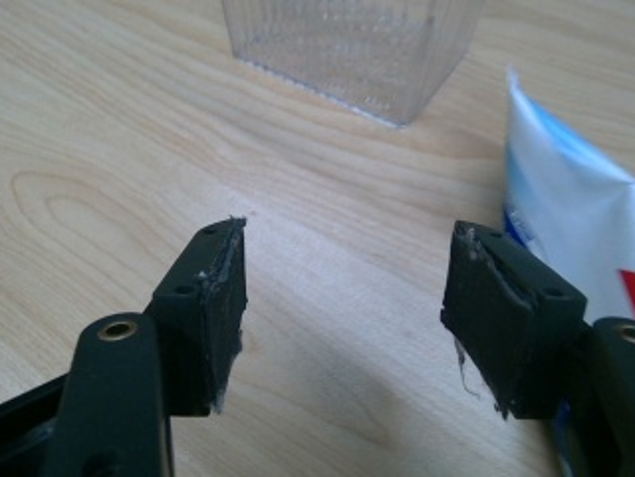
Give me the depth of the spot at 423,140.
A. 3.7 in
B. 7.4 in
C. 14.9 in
B. 7.4 in
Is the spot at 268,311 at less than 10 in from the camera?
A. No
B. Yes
B. Yes
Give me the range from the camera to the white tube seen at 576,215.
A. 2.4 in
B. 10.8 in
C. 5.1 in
C. 5.1 in
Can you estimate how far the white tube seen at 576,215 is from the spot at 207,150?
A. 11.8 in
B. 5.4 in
B. 5.4 in
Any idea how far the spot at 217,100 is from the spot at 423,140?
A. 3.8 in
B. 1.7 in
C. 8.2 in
A. 3.8 in
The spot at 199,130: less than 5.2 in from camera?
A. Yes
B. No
B. No
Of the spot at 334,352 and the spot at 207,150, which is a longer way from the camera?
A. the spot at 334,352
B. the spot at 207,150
B. the spot at 207,150
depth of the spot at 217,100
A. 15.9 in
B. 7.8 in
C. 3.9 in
B. 7.8 in
